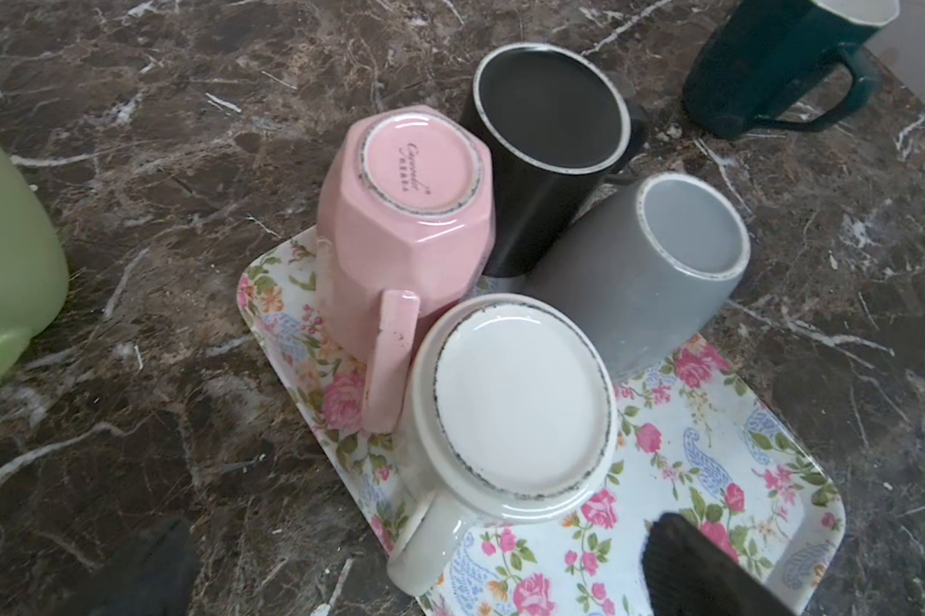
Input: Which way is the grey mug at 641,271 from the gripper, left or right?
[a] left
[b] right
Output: [b]
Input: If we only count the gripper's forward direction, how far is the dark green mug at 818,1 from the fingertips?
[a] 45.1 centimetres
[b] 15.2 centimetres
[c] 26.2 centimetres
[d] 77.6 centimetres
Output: [c]
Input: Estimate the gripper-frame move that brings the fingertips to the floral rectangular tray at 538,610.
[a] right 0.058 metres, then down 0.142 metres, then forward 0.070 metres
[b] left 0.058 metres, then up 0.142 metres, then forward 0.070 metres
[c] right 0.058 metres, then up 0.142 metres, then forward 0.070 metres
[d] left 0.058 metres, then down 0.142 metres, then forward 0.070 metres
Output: [a]
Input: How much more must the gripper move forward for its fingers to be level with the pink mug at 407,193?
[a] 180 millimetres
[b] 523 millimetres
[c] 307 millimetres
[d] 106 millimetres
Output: [d]
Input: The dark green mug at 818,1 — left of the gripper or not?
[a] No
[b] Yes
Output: [a]
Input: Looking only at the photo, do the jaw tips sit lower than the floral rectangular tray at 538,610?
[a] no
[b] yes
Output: [a]
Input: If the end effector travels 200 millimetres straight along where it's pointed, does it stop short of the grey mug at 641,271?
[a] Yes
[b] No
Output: [b]
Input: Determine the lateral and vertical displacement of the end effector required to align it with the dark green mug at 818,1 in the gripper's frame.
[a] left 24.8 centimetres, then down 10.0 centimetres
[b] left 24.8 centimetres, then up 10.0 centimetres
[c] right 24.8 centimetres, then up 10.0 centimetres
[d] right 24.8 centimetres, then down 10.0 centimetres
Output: [c]
